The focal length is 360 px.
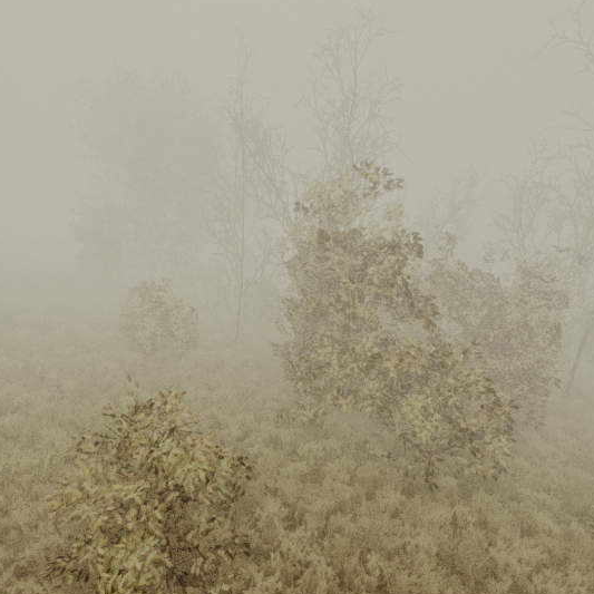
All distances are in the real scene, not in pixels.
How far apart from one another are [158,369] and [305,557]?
8.21 meters

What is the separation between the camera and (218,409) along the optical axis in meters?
9.79

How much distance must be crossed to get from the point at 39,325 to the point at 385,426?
1361 centimetres

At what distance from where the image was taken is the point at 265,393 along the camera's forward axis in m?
10.7

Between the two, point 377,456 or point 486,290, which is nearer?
point 377,456

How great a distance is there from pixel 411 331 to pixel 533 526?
874cm

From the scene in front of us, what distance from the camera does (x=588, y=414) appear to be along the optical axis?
12.9 m

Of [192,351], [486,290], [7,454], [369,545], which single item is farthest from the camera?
[192,351]

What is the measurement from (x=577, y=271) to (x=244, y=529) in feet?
48.4

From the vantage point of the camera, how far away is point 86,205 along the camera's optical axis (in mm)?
25435

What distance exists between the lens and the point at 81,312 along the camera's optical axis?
17.5 metres

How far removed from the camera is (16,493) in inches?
231

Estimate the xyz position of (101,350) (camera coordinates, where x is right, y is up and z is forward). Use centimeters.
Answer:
(-703, -194, 1244)

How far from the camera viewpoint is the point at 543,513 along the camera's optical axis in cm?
708

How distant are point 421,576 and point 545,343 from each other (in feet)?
29.1

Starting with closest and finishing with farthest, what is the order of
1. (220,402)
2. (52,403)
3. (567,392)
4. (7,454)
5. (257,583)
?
1. (257,583)
2. (7,454)
3. (52,403)
4. (220,402)
5. (567,392)

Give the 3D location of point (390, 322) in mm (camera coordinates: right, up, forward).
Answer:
(3062, -865, 11924)

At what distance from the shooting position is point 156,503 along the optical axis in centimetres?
397

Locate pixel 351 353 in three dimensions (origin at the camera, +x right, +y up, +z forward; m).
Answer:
(1.31, -1.39, 8.70)

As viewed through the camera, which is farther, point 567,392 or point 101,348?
point 567,392

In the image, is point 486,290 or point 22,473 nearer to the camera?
point 22,473

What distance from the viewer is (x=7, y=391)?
8.23 meters

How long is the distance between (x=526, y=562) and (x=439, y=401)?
2746mm
